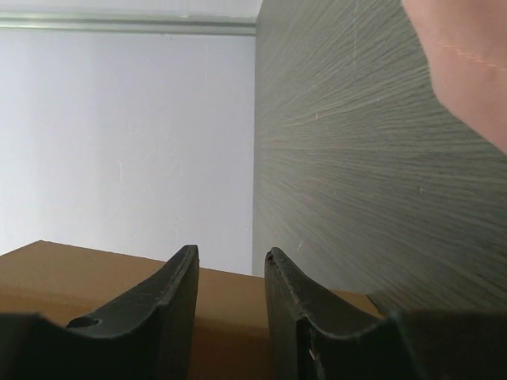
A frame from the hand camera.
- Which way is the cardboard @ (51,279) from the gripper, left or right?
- left
